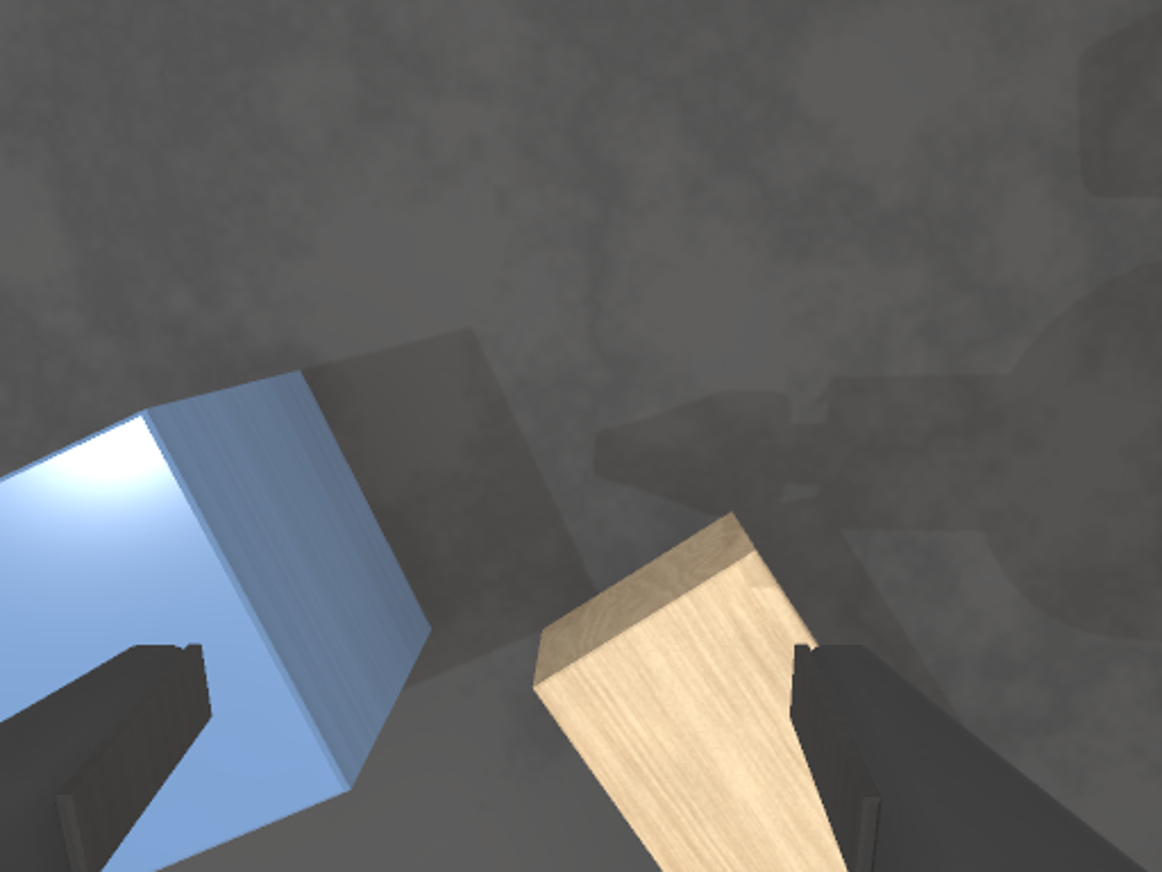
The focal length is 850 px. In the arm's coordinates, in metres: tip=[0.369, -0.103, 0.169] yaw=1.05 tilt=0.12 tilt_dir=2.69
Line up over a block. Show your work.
Block: at (230, 573)
Where the gripper would land: (545, 500)
Gap right in the image ≈ -0.037 m
Gap up in the image ≈ 0.004 m
Image right, in the arm's axes = (cos(yaw), sin(yaw)) = (cos(1.05), sin(1.05)) = (0.498, 0.867)
Image up, in the arm's axes = (-sin(yaw), cos(yaw)) = (-0.867, 0.498)
Move = gap right × image right + gap up × image up = -0.037 × (0.498, 0.867) + 0.004 × (-0.867, 0.498) = (-0.022, -0.030) m
Target = tip + move = (0.369, -0.103) + (-0.022, -0.030) = (0.347, -0.133) m
Distance to move = √((-0.022)² + (-0.030)²) = 0.037 m
Lined up before moving (within 0.02 m)? 0.037 ≥ 0.02, so no
